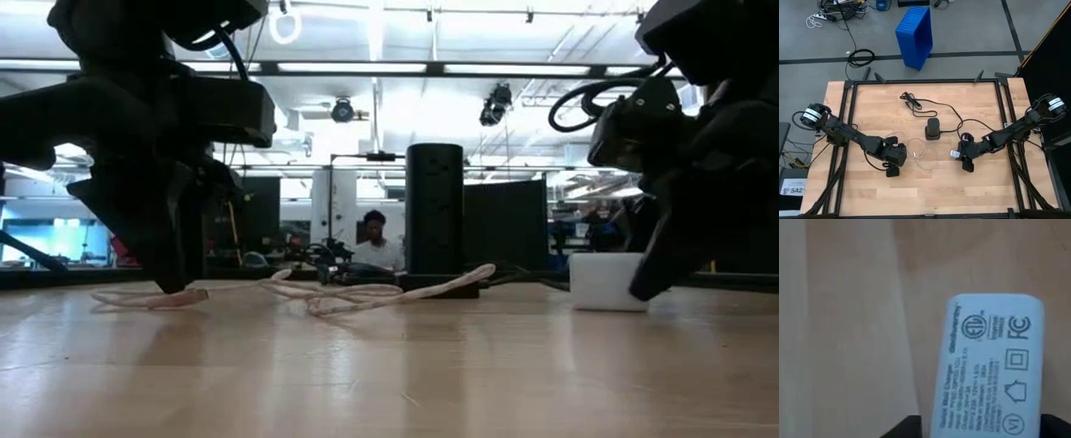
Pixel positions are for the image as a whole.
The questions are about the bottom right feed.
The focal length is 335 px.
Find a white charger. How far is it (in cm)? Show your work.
Pixel: (987, 381)
Edges: (933, 408), (1040, 413)
Apparent size = √((1040 − 933)² + (413 − 408)²) = 107 px
Real size ≈ 2.6 cm
Depth = focal length × real size / apparent size = 335 × 2.6 / 107 = 8.1 cm
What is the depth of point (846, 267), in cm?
14.7
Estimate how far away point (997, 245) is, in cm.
13.4
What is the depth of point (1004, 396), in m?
0.08
